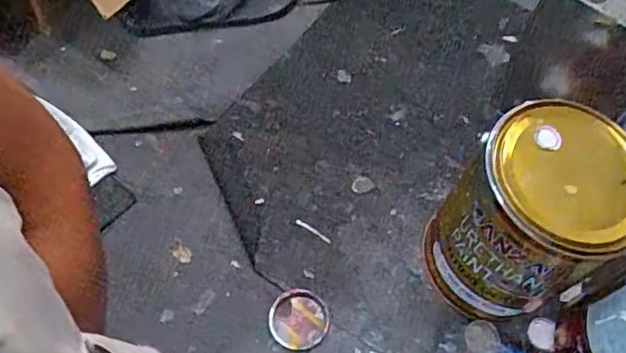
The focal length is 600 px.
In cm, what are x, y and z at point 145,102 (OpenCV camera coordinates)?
(-22.3, -9.8, 81.3)

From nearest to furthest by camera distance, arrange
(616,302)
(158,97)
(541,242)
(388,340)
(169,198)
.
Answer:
(541,242)
(616,302)
(388,340)
(169,198)
(158,97)

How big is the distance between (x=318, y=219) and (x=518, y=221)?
0.263 metres

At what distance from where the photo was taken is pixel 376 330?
0.644m

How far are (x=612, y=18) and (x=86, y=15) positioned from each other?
612 mm

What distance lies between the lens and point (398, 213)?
727 millimetres

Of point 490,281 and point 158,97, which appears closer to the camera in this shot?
point 490,281

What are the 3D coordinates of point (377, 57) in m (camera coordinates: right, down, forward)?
(0.099, -0.180, 0.908)

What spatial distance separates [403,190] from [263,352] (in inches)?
10.46

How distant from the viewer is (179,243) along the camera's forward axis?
0.691m

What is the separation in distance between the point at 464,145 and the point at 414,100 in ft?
0.370

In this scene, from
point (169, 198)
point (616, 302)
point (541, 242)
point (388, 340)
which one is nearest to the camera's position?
point (541, 242)

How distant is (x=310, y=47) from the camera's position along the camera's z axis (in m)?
0.887

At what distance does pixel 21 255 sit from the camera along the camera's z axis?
0.241m

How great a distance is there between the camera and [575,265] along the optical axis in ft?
1.684

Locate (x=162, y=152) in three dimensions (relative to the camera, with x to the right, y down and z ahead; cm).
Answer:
(-18.9, -3.0, 76.6)

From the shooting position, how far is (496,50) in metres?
0.854

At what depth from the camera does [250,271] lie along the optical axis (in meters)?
0.672

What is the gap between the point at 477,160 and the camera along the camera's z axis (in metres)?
0.729

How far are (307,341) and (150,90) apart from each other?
0.400 meters

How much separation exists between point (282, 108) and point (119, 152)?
215 millimetres

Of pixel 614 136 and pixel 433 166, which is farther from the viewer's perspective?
pixel 433 166

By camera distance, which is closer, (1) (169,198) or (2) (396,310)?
(2) (396,310)
